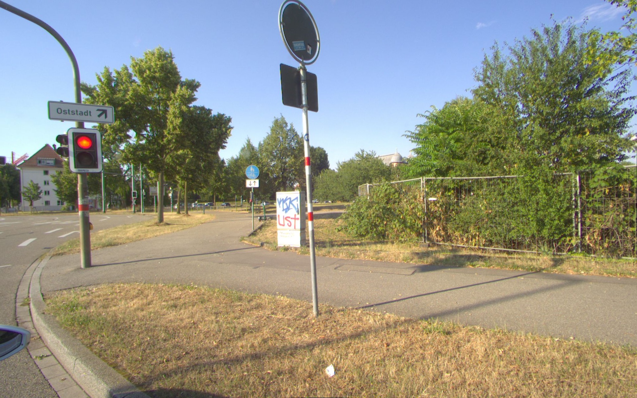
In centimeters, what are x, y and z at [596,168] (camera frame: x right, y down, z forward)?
(590, -75, 693)

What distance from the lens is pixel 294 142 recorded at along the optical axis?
31486 mm

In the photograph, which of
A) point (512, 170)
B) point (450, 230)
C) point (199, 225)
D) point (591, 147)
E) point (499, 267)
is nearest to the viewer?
point (499, 267)

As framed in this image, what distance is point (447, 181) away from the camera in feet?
31.2

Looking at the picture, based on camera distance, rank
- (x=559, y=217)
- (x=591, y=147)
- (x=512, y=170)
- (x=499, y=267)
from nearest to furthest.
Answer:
1. (x=499, y=267)
2. (x=591, y=147)
3. (x=559, y=217)
4. (x=512, y=170)

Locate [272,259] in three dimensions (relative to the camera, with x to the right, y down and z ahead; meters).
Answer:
(-1.08, 1.23, 7.64)

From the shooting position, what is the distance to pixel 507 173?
8139 mm

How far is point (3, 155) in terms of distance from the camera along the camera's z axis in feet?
118

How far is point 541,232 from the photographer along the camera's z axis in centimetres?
773

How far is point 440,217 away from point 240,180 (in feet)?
110

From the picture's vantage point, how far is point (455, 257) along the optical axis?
6748 mm

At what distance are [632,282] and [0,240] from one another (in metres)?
19.9

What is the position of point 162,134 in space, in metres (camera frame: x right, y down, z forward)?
(-9.51, -4.12, 19.84)

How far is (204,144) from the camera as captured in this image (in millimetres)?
18017

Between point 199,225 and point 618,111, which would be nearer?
point 618,111

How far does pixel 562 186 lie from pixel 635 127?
7.24 ft

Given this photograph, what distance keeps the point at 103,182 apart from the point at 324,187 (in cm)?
4449

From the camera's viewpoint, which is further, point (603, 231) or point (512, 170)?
point (512, 170)

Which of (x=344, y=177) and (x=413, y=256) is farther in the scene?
(x=344, y=177)

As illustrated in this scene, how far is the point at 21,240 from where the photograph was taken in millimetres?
13428

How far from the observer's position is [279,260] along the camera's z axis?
7558 mm

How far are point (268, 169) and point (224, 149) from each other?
35.8 ft

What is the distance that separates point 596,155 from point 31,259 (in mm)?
14568
